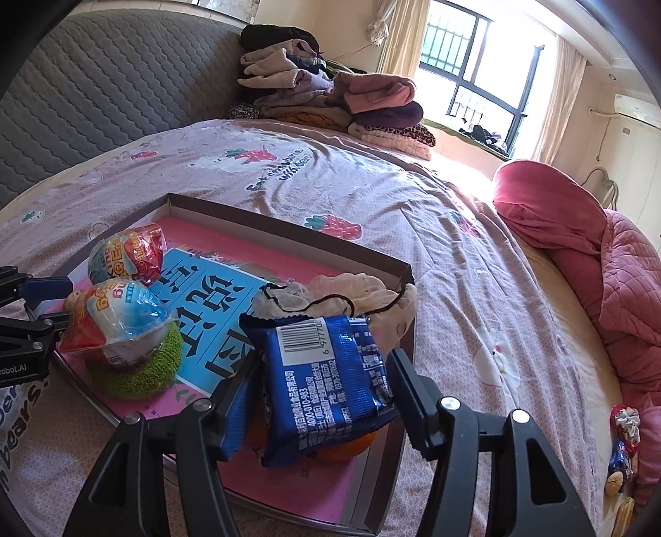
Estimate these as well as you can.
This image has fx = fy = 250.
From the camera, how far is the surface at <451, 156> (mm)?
The depth is 2148 mm.
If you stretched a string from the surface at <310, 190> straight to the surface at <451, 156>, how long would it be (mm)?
Straight line: 2514 mm.
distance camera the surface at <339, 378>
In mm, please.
It's 95 mm away.
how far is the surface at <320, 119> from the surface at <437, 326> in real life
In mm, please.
Somewhere around 1069 mm.
